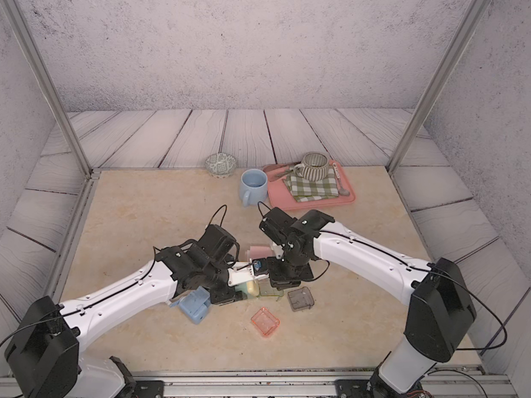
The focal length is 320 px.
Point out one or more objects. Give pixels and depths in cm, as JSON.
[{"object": "red transparent tray", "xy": [263, 319], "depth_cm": 87.0}, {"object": "green checkered cloth", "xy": [301, 190], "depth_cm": 114.7}, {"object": "metal spoon", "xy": [343, 193], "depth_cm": 114.4}]
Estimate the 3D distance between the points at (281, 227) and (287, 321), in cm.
35.0
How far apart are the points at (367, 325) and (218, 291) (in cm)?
44.1
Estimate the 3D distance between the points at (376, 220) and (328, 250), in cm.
61.6
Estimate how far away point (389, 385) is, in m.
0.628
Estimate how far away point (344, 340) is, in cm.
83.5
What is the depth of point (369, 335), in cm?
84.4
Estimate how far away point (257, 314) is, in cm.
85.6
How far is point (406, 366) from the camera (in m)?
0.568
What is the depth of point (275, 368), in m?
0.802
